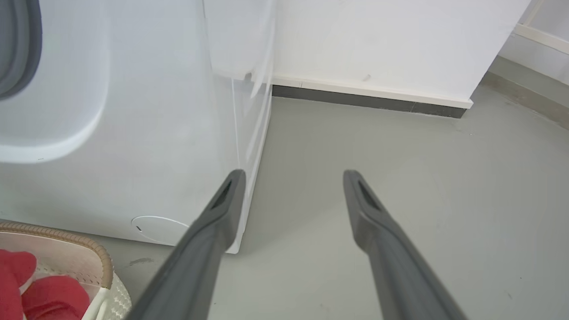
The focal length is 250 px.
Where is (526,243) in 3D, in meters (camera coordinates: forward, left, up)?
(0.527, -0.558, -0.194)

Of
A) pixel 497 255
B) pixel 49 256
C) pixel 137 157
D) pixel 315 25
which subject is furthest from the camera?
pixel 315 25

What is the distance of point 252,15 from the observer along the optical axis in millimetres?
332

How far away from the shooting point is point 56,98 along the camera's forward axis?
25.6cm

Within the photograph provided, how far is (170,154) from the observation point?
270 millimetres

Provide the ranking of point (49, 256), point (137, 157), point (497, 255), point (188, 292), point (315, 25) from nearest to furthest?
point (188, 292) < point (137, 157) < point (49, 256) < point (497, 255) < point (315, 25)

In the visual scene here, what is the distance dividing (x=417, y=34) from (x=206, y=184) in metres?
0.736

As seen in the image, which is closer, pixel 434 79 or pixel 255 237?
pixel 255 237

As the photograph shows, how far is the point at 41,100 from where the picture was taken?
261 millimetres

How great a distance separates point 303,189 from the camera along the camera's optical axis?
0.608m

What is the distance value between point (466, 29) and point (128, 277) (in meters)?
1.015

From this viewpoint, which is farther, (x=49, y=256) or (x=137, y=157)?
(x=49, y=256)

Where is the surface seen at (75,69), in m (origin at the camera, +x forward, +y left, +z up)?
(0.228, 0.196, 0.085)

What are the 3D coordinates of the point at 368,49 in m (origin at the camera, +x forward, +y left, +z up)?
(0.744, -0.256, 0.339)

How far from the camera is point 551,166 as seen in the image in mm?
720

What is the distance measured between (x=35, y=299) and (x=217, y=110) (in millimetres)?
382

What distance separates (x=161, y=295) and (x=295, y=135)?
27.73 inches

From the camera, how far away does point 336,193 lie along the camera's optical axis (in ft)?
1.983

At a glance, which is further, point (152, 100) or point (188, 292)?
point (152, 100)

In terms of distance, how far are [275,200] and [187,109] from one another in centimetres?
38.9

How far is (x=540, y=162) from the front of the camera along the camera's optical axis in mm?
726

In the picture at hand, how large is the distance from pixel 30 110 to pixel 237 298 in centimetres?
39.6

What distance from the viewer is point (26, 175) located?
32.7 centimetres
